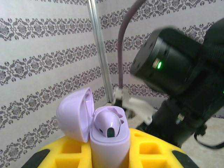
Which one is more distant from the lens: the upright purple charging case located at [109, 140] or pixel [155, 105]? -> That would be pixel [155, 105].
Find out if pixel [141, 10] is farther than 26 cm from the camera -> yes
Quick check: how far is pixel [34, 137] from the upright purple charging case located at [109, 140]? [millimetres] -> Straight line: 592 mm.
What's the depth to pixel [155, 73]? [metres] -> Depth: 0.151 m.
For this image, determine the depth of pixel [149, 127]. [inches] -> Around 8.0 in.
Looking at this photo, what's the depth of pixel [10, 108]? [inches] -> Close to 18.5 in.
